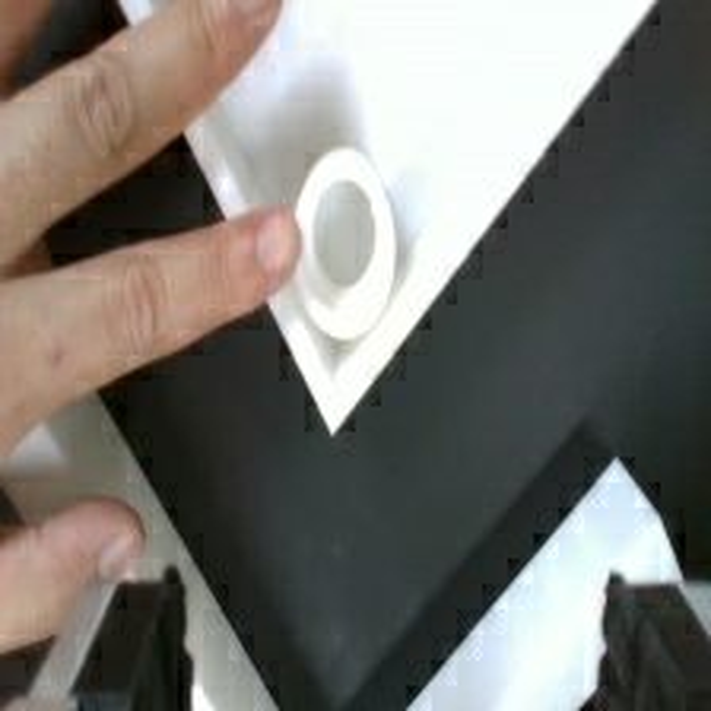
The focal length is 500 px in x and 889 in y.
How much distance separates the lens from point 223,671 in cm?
19.2

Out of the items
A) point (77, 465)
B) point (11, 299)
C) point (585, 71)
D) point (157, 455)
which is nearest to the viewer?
point (11, 299)

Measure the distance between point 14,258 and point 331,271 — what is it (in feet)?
0.306

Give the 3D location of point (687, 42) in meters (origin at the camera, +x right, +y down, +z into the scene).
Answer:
(0.116, -0.061, 0.178)

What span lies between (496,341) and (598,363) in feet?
0.134

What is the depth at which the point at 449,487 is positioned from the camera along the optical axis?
202 millimetres

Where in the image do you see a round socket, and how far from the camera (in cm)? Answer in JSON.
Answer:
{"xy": [344, 245], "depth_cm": 17.8}

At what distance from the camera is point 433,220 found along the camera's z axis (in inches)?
7.04

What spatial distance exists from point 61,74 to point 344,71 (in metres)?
0.084

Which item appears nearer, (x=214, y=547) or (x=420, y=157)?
(x=420, y=157)

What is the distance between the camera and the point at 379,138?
0.175 metres

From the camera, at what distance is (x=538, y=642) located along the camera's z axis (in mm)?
192

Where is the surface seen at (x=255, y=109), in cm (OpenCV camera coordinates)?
(-3.6, -4.6, 17.1)

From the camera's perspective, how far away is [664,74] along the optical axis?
0.180m

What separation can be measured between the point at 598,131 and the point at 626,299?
39 mm

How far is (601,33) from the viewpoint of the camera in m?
0.148

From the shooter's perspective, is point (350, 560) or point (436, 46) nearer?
point (436, 46)

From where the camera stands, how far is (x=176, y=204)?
0.179 metres
